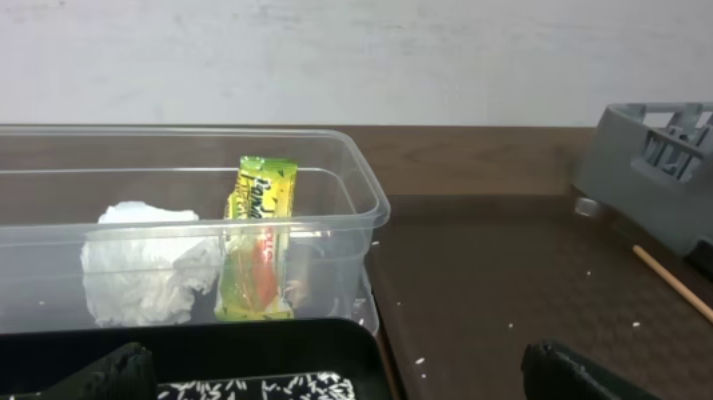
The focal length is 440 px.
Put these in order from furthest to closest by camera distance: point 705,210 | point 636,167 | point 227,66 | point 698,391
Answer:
1. point 227,66
2. point 636,167
3. point 705,210
4. point 698,391

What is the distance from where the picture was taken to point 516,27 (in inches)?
23.98

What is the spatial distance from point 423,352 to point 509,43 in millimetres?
485

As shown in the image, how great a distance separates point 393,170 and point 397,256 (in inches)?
6.62

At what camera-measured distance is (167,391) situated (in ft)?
0.802

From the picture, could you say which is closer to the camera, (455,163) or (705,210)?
(705,210)

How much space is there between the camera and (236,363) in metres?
0.255

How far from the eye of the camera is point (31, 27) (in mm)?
467

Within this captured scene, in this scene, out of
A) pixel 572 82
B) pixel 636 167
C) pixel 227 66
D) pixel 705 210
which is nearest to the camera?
pixel 705 210

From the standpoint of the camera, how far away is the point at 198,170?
0.342m

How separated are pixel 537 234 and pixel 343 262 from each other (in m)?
0.257

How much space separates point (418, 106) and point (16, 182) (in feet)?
1.591

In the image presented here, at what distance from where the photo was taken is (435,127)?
65.3 cm

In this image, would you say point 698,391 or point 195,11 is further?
point 195,11

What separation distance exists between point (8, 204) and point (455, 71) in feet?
1.765

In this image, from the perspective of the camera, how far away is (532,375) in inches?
3.72

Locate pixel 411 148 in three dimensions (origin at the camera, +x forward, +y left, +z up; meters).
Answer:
(0.582, -0.073, 0.068)

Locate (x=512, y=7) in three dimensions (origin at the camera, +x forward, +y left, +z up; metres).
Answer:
(0.594, -0.207, 0.258)

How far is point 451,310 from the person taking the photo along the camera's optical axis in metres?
0.335

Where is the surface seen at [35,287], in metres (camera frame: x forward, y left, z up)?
(0.221, 0.171, -0.047)

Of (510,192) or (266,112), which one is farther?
(266,112)

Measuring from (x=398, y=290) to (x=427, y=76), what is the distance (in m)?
0.367

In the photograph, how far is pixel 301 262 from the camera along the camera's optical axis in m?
0.254
